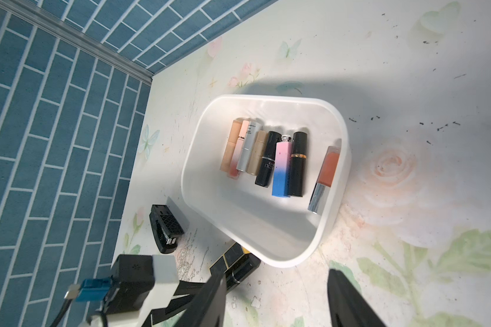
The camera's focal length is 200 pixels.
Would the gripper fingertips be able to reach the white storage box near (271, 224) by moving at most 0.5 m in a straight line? Yes
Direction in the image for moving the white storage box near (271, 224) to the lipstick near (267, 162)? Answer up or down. up
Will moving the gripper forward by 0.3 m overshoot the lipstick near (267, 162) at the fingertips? Yes
